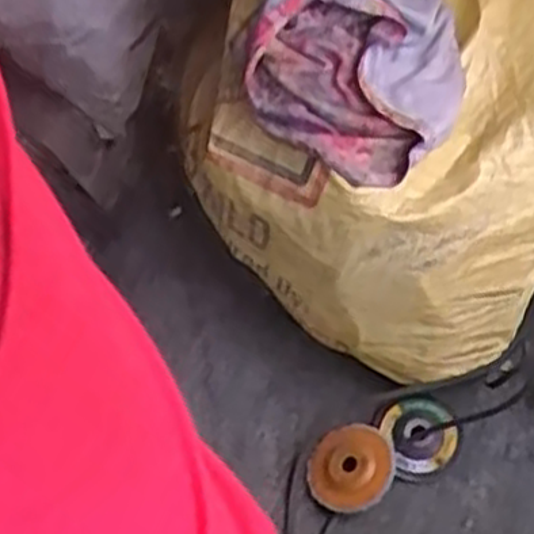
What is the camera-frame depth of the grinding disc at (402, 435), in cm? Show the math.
Edges: (404, 398), (435, 475)
Actual size across the line of sight ≈ 8.0 cm
Size in the image = √((435 − 404)² + (475 − 398)²) = 83 px
Focal length ≈ 980 px
Distance from the camera = focal length × actual size / size in the image = 980 × 8.0 / 83 = 94.5 cm
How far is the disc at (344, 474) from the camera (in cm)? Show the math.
Edges: (350, 424), (350, 514)
Actual size across the line of sight ≈ 8.7 cm
Size in the image = 514 − 424 = 90 px
Distance from the camera = focal length × actual size / size in the image = 980 × 8.7 / 90 = 94.7 cm
